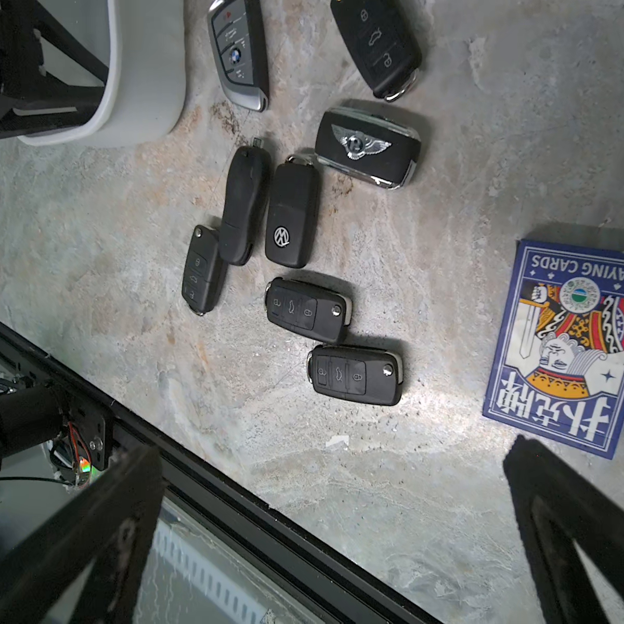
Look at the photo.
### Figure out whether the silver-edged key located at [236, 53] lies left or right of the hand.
Left.

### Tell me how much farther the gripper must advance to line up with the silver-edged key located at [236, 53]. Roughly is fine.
23 cm.

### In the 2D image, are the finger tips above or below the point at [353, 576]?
Above.

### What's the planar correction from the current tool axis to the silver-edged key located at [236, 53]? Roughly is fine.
Left 7 cm, then up 13 cm.

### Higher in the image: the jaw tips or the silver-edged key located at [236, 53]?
The silver-edged key located at [236, 53].

